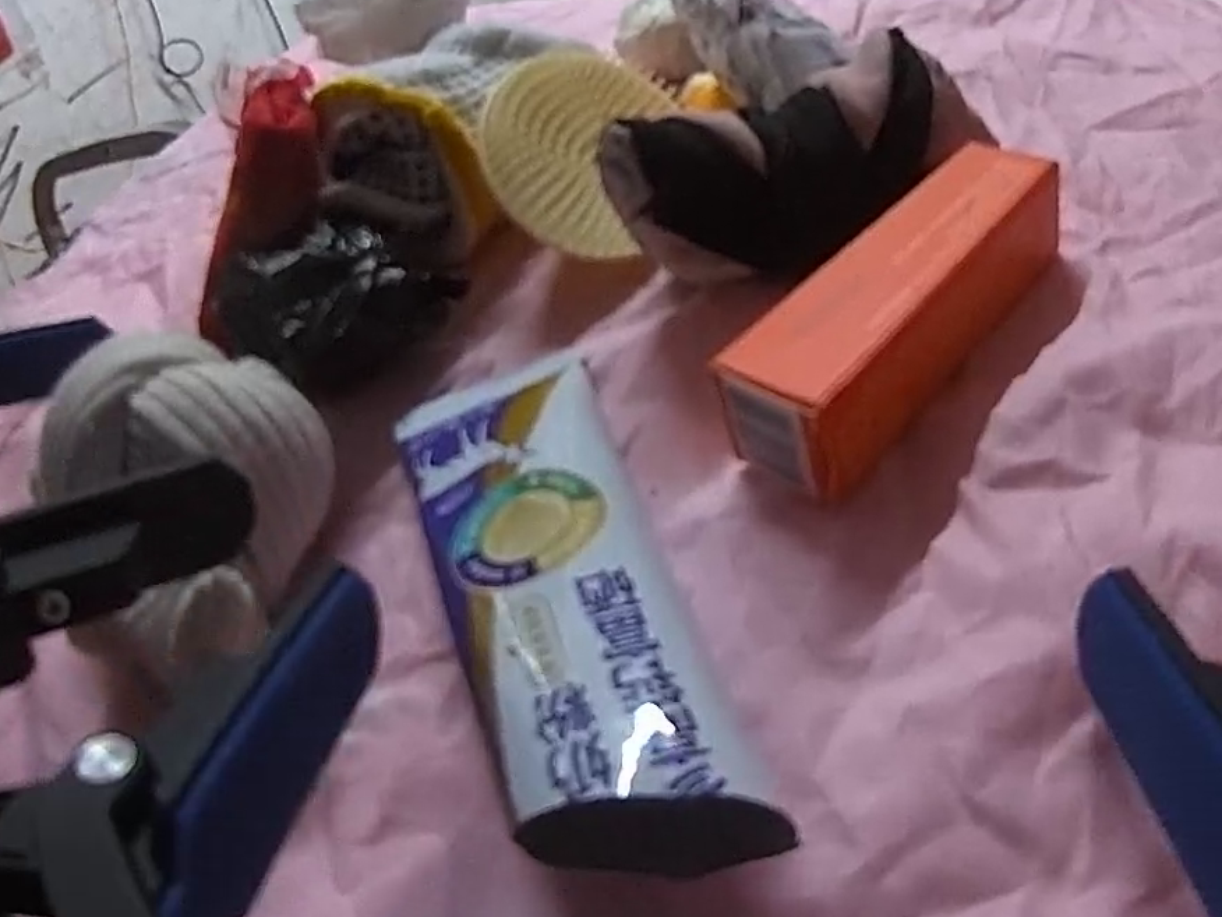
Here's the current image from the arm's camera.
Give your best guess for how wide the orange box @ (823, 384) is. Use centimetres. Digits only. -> 3
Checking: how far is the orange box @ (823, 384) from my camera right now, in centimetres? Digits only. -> 13
